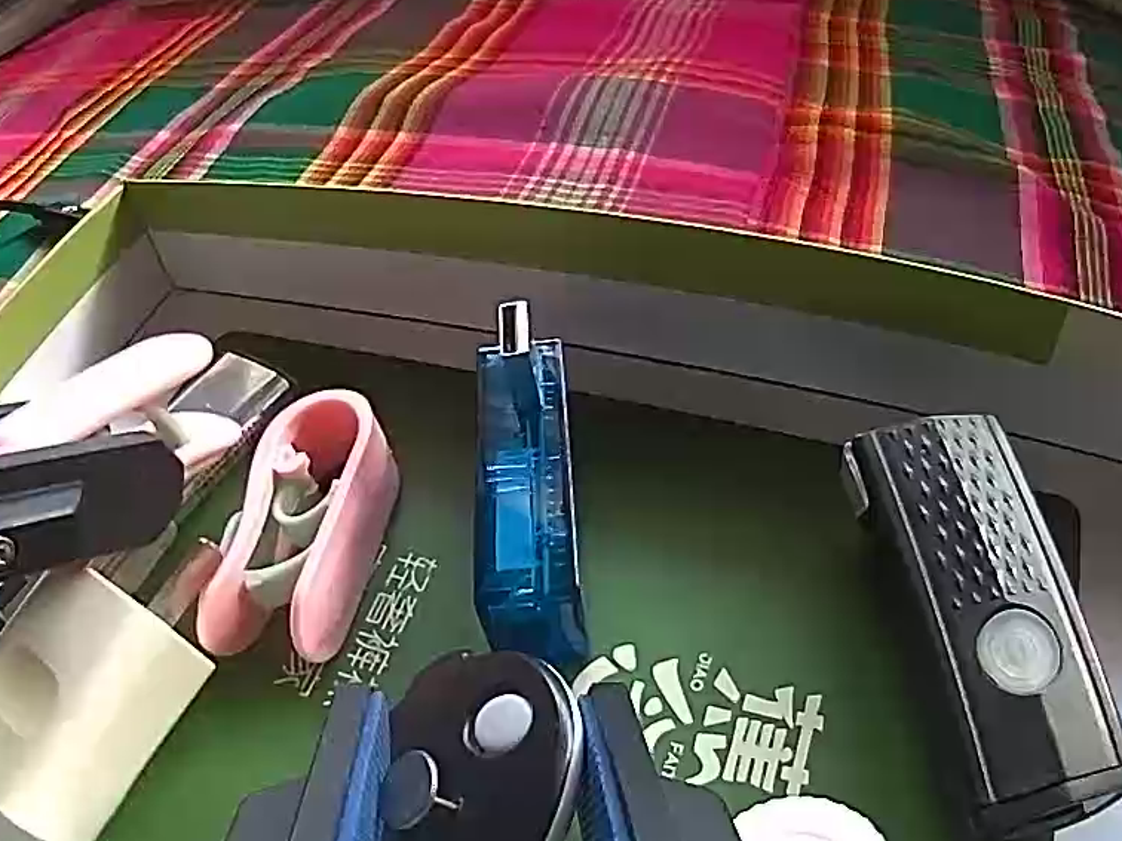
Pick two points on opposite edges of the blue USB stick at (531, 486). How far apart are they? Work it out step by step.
Real size ≈ 1.4 cm
Edge pixels: (479, 492), (572, 483)
Size in pixels = sqrt((572 - 479)^2 + (492 - 483)^2) = 93 px
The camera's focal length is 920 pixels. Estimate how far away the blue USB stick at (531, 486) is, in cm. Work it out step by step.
Depth = focal length * real size / size in pixels = 920 * 1.4 / 93 = 13.8 cm
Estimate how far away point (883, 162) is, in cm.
21.6
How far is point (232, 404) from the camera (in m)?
0.18
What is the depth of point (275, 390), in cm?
18.2
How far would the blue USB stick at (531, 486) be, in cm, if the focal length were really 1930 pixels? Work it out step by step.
Depth = focal length * real size / size in pixels = 1930 * 1.4 / 93 = 29.1 cm
